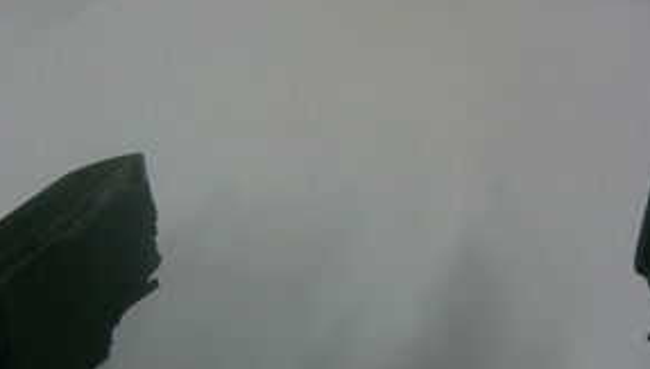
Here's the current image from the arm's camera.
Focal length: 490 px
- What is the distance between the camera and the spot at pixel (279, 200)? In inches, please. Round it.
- approx. 7 inches
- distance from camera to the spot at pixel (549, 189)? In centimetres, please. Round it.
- approx. 19 centimetres
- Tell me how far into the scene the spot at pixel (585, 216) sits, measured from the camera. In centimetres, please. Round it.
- approx. 18 centimetres
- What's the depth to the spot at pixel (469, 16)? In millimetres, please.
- approx. 248 millimetres
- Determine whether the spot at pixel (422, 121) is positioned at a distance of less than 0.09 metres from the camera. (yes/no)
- no
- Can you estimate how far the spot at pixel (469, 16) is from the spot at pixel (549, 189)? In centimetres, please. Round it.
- approx. 11 centimetres
